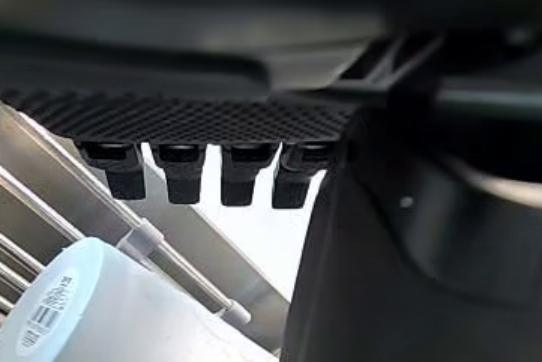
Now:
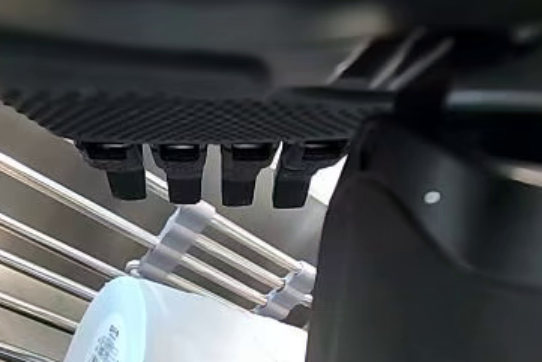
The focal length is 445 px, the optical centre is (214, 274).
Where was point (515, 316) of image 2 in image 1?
on the gripper
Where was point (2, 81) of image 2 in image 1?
on the gripper
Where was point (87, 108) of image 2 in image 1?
on the gripper
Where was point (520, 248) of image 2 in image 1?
on the gripper
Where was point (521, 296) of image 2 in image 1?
on the gripper
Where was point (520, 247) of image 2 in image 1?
on the gripper
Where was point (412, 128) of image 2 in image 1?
on the gripper
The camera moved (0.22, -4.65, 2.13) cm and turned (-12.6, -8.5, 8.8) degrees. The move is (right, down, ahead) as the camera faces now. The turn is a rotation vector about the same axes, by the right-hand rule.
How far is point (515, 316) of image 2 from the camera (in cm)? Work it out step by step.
In image 1: it moves with the camera, so can't triangulate
Depth by eye ≈ 4.2 cm
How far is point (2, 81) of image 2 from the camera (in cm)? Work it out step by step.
In image 1: it moves with the camera, so can't triangulate
Depth by eye ≈ 5.5 cm
